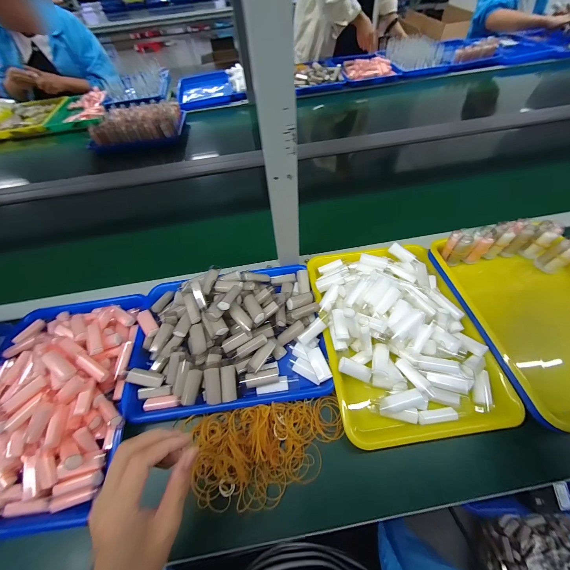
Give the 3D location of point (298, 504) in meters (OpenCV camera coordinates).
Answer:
(0.020, 0.330, 0.366)

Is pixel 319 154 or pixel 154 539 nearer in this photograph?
pixel 154 539

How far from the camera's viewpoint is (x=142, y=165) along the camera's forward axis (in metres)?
0.924

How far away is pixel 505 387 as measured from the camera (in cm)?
35.6

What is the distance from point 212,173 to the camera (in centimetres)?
233.4

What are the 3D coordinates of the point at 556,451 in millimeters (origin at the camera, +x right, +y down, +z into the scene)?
(362, 223, 326)

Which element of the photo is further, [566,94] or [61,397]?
[566,94]

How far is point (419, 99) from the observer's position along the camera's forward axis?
2149mm

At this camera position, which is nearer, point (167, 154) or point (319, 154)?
point (167, 154)

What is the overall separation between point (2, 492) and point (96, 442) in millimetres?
114

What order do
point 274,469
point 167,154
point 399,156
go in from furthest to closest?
point 399,156, point 167,154, point 274,469

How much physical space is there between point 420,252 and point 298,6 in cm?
128.2

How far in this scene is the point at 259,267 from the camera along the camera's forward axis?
0.518 m

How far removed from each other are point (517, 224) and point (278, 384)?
50.2 cm

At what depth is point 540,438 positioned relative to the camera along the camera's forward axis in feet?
1.113

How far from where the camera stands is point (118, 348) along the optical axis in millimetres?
407

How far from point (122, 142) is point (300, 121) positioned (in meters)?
0.924

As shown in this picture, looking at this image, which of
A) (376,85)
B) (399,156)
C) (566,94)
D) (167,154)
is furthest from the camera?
(399,156)

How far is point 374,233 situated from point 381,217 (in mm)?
145

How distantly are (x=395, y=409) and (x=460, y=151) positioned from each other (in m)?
2.532

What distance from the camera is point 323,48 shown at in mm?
1111

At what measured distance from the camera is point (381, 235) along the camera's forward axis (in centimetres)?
223.9

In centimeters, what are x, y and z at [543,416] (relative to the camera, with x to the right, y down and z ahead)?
(33.8, 17.2, 32.0)
